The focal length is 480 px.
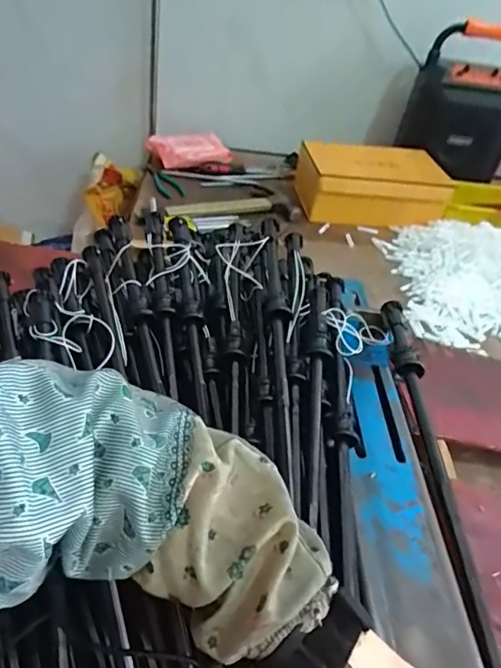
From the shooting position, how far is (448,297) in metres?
0.838

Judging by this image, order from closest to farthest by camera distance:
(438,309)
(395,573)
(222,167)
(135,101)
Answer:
1. (395,573)
2. (438,309)
3. (222,167)
4. (135,101)

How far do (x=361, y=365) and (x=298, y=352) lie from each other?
0.119m

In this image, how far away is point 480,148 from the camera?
3.690 feet

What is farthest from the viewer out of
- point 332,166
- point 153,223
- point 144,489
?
point 332,166

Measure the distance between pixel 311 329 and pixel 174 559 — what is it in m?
0.294

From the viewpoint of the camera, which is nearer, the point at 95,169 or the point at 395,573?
the point at 395,573

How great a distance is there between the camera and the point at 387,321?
52.4 centimetres

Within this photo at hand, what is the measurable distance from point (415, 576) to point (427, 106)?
1021mm

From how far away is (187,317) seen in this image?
0.485 m

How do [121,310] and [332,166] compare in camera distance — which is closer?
[121,310]

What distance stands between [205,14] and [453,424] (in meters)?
0.987

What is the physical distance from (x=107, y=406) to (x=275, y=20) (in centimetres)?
124.8

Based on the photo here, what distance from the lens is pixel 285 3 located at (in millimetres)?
1191

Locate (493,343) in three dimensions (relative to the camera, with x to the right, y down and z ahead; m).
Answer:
(0.382, 0.018, 0.787)

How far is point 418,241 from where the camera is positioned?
3.212ft

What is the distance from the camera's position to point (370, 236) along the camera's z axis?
1.001 meters

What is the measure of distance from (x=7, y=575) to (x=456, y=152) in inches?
47.51

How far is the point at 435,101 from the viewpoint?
107.4cm

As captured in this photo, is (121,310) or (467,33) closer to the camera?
(121,310)

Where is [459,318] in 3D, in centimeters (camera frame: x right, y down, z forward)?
(34.0, -2.3, 81.2)

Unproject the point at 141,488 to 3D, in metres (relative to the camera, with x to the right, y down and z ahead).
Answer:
(-0.053, 0.075, 0.226)

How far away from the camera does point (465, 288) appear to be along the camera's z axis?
33.45 inches
